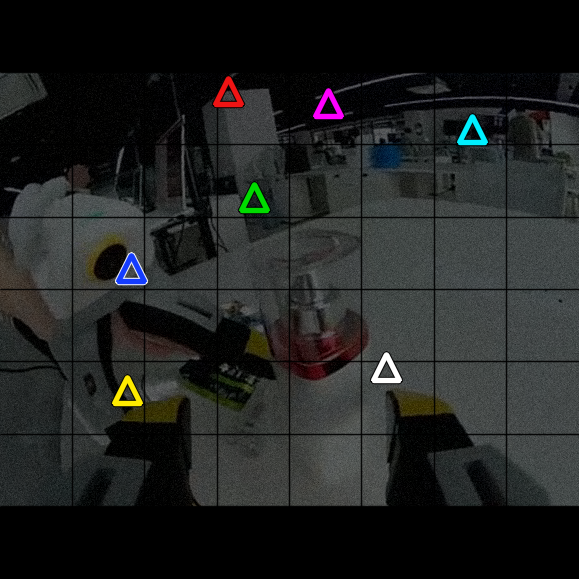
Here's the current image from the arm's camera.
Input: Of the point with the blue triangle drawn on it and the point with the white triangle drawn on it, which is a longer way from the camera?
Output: The point with the white triangle drawn on it, by depth.
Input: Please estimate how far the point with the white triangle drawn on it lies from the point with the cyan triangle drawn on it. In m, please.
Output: My estimate is 5.12 m.
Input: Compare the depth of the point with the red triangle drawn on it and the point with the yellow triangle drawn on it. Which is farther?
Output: The point with the red triangle drawn on it is farther.
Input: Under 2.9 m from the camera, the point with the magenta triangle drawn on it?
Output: no
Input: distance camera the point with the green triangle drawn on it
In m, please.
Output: 4.06 m from the camera.
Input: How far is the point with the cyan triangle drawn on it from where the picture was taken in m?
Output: Somewhere near 3.22 m.
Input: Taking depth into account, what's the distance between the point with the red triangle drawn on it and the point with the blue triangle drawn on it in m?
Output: About 4.90 m apart.
